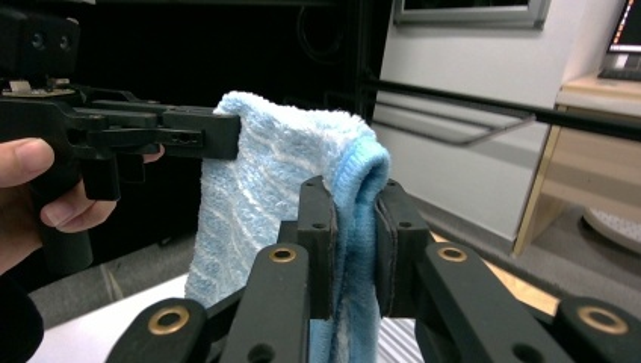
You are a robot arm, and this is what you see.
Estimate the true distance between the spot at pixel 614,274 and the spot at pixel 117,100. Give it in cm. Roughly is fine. 179 cm
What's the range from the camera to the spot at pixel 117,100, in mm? 203 mm
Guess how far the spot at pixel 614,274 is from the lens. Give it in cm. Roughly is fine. 133 cm
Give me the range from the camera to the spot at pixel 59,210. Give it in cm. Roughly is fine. 17 cm
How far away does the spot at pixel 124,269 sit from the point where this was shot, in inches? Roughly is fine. 55 in
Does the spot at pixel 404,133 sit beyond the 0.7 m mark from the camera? yes
